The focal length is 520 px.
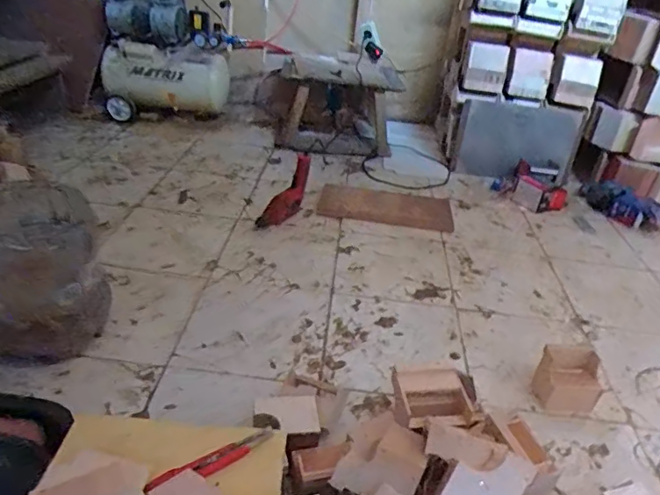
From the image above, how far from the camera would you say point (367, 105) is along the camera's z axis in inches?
82.55

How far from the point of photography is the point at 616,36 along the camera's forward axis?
5.708ft

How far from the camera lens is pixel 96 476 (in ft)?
2.031

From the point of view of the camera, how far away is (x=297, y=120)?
6.806 ft

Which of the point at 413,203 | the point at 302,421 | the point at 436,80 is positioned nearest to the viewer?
the point at 302,421

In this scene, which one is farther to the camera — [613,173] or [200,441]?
[613,173]

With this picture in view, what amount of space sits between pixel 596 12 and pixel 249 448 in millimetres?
1779

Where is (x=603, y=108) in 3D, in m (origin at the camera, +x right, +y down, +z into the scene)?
(0.962, -0.490, 1.829)

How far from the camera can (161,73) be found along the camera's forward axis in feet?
6.949

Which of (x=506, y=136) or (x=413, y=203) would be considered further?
(x=506, y=136)

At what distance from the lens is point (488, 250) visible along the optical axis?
145.3 centimetres

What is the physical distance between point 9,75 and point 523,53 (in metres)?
2.073

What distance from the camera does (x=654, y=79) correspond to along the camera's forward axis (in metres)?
1.742

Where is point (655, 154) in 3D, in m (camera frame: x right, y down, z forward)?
(1.147, -0.330, 1.833)

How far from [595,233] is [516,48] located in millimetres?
695

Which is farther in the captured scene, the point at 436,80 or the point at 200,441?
the point at 436,80

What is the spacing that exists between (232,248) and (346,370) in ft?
1.622

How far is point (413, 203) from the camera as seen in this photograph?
5.304 feet

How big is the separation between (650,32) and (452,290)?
118.2 cm

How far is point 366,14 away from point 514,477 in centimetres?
196.2

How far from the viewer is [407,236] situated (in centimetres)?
147.2

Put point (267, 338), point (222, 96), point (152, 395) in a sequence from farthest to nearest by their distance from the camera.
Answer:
1. point (222, 96)
2. point (267, 338)
3. point (152, 395)

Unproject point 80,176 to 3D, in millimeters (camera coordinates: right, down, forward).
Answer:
(-818, -231, 1702)
